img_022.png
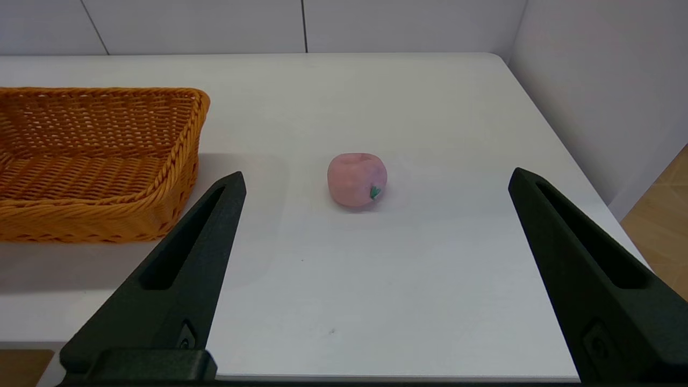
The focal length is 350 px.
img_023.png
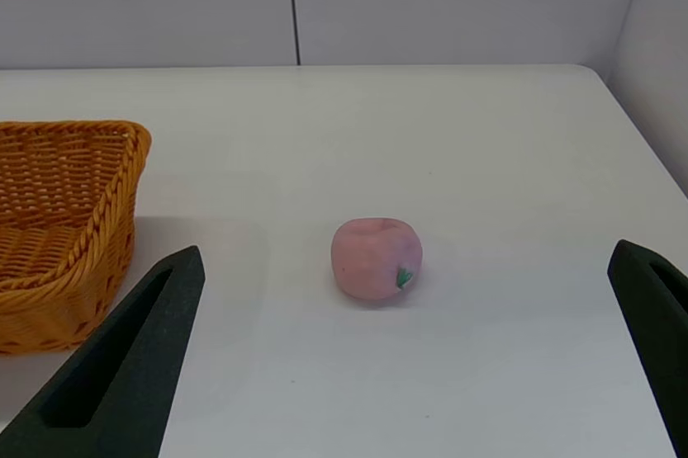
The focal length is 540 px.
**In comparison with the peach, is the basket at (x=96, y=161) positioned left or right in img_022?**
left

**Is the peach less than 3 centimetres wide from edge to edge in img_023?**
no

